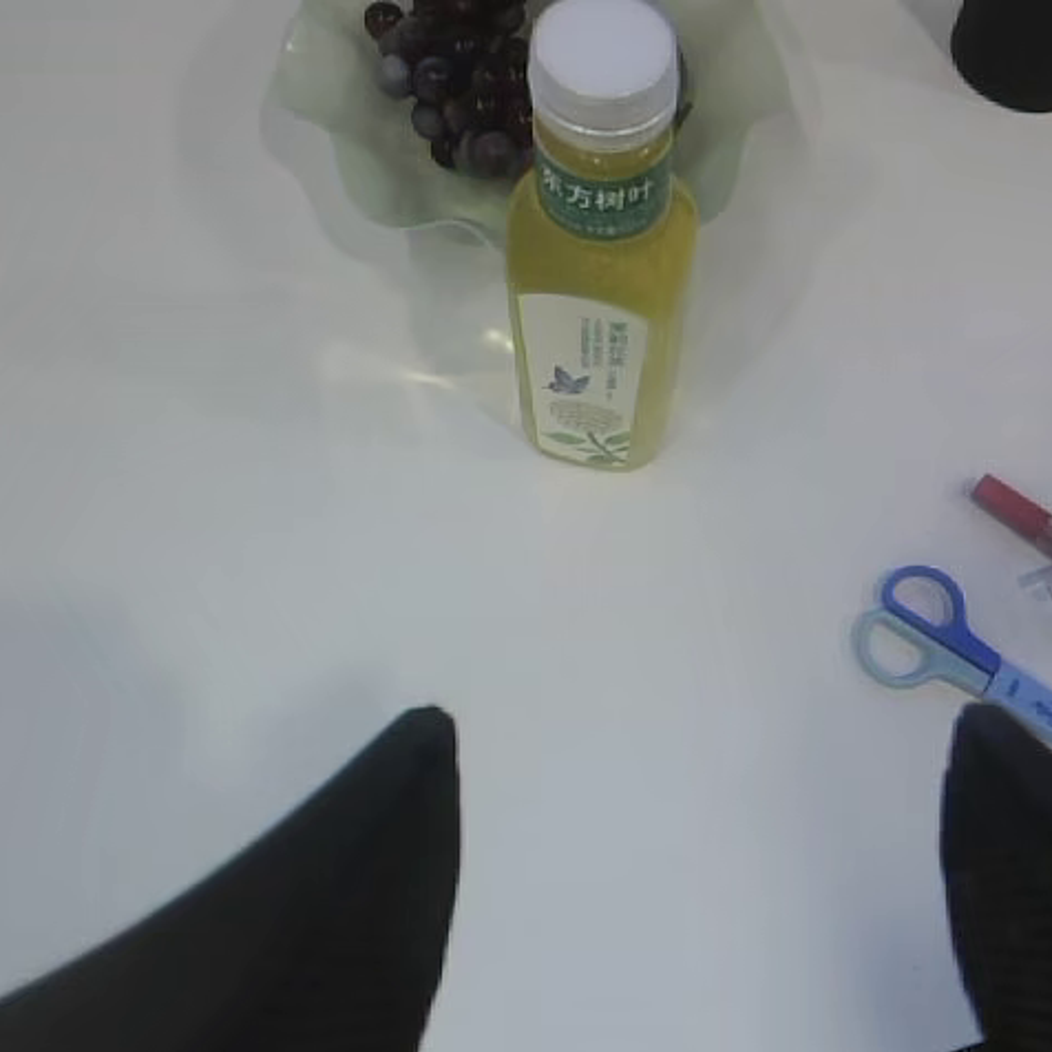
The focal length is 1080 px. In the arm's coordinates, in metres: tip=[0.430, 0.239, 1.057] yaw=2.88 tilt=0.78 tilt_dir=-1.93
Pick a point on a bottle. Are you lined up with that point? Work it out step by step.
Bottle: at (602, 226)
Spot straight below the gripper: (611, 904)
Offset right in the image ≈ -0.015 m
Offset up in the image ≈ 0.182 m
Image right, in the arm's axes = (cos(yaw), sin(yaw)) = (cos(2.88), sin(2.88)) = (-0.966, 0.259)
Image up, in the arm's axes = (-sin(yaw), cos(yaw)) = (-0.259, -0.966)
Move = offset right × image right + offset up × image up = -0.015 × (-0.966, 0.259) + 0.182 × (-0.259, -0.966) = (-0.033, -0.180) m
Target = tip + move = (0.430, 0.239) + (-0.033, -0.180) = (0.397, 0.059) m
Length of the move = √((-0.033)² + (-0.180)²) = 0.183 m
Lined up (within 0.02 m)? 0.183 ≥ 0.02, so no
